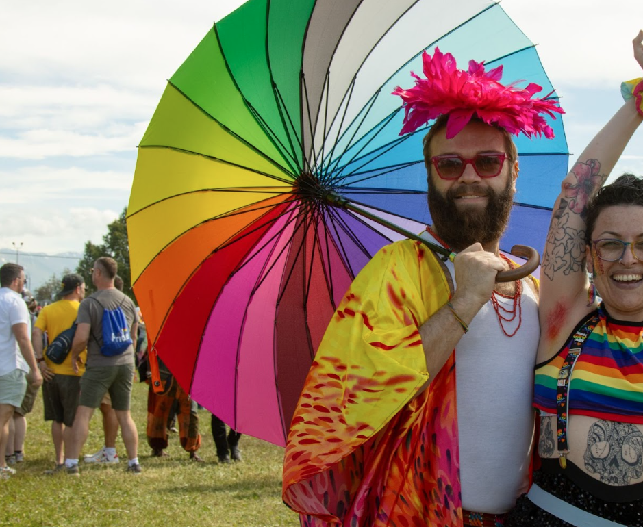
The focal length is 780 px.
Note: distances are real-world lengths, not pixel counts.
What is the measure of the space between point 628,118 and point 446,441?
1.13 meters

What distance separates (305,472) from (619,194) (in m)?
1.16

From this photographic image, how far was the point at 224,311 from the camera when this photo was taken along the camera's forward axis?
292cm

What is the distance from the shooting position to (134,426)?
303 inches

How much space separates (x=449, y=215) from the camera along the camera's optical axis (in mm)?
2306

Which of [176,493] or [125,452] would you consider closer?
[176,493]

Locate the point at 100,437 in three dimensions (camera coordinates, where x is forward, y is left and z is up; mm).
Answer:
(10011, 2812, -2219)

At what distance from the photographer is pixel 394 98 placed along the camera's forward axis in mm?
2756

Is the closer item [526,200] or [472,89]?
[472,89]

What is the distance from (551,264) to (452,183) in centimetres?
37

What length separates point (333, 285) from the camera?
285cm

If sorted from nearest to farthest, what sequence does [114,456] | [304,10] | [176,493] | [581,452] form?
[581,452] < [304,10] < [176,493] < [114,456]

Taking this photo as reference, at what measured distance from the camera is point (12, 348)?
284 inches

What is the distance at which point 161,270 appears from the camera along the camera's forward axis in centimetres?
287

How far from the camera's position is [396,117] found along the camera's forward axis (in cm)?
276

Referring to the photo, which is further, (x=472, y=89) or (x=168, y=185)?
(x=168, y=185)

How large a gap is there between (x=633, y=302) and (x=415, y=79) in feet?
3.03

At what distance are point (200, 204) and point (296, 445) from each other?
104cm

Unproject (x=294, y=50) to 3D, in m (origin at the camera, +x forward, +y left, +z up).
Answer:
(2.62, 0.09, 0.71)

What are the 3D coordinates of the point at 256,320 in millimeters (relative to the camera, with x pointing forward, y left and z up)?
(2935, 243, -214)

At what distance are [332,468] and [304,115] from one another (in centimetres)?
118

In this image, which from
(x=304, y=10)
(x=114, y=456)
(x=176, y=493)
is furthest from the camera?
(x=114, y=456)

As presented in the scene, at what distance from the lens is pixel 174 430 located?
410 inches
